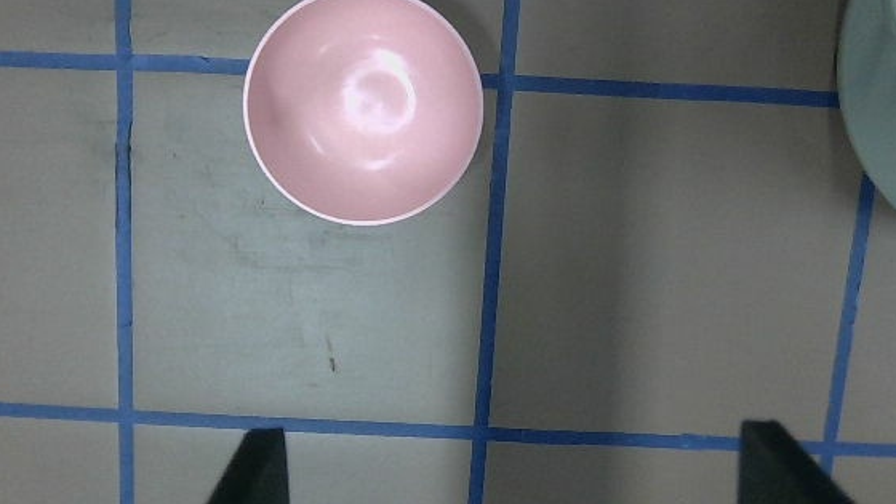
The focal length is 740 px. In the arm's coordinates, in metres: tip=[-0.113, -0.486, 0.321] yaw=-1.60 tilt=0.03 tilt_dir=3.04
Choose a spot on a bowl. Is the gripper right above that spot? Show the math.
Bowl: at (360, 96)
Going straight down, the gripper lands at: (469, 195)
Error right in the image ≈ -0.068 m
Error up in the image ≈ 0.065 m
Image right, in the arm's axes = (cos(yaw), sin(yaw)) = (cos(-1.60), sin(-1.60)) = (-0.029, -1.000)
Image up, in the arm's axes = (-sin(yaw), cos(yaw)) = (1.000, -0.029)
Move = error right × image right + error up × image up = -0.068 × (-0.029, -1.000) + 0.065 × (1.000, -0.029) = (0.067, 0.066) m
Target = tip + move = (-0.113, -0.486) + (0.067, 0.066) = (-0.046, -0.420) m
Distance to move = √(0.067² + 0.066²) = 0.094 m
Lined up (within 0.02 m)? 0.094 ≥ 0.02, so no
